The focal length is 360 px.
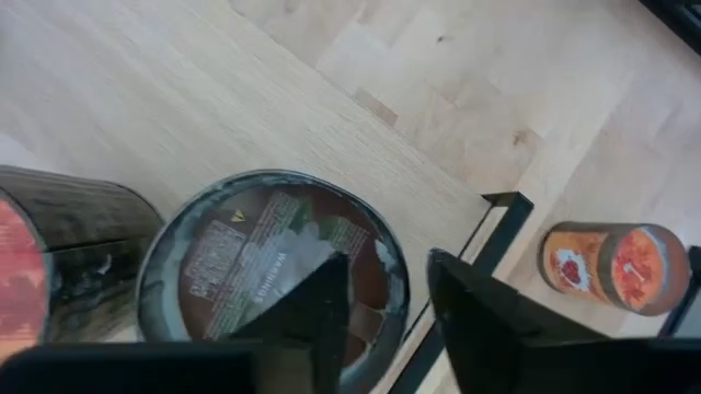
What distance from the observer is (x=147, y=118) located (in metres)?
0.18

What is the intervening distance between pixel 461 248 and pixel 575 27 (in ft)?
1.12

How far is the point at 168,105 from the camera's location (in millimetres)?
181

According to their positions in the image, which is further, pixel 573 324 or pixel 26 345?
pixel 26 345

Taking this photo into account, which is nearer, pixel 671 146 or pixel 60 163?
pixel 60 163

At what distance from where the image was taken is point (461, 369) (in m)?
0.08

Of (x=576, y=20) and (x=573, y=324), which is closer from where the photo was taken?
(x=573, y=324)

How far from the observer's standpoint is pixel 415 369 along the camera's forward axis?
162mm

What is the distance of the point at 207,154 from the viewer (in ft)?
0.60

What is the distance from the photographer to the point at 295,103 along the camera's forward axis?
0.19 meters

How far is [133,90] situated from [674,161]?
529mm

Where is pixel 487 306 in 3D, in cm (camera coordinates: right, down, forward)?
(2.6, 2.1, 6.8)

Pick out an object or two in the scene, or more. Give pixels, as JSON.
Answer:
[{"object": "clear-silvery glass cup", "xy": [268, 275]}]

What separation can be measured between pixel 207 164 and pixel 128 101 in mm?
50

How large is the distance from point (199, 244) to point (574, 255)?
0.33 m

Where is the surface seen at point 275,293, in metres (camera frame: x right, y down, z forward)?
(-0.024, 0.029, 0.109)

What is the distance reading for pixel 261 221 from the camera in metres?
0.10

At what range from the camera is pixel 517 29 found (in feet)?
1.24
